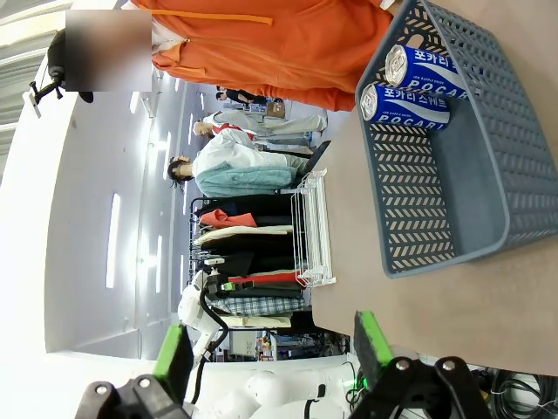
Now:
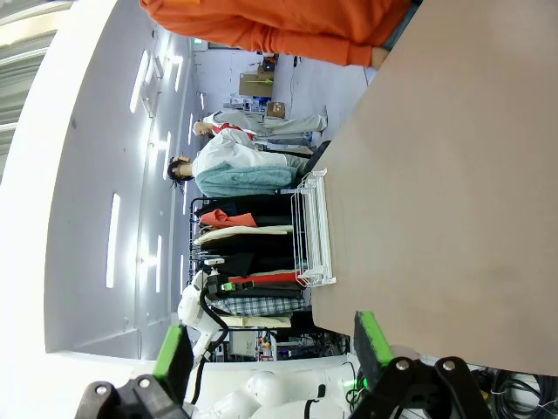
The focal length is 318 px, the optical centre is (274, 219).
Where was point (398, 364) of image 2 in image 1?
on the gripper
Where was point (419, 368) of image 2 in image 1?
on the gripper
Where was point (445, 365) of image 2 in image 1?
on the gripper
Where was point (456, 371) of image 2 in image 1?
on the gripper
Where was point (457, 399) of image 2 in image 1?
on the gripper
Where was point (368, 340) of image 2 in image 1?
on the gripper
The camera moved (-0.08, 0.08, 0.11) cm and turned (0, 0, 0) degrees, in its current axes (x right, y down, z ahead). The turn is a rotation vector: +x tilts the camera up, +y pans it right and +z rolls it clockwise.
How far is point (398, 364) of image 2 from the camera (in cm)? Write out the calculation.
Match in image 1: it moves with the camera, so can't triangulate
Depth by eye ≈ 9.3 cm
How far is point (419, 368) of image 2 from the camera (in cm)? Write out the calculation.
Match in image 1: it moves with the camera, so can't triangulate
Depth by eye ≈ 9.3 cm
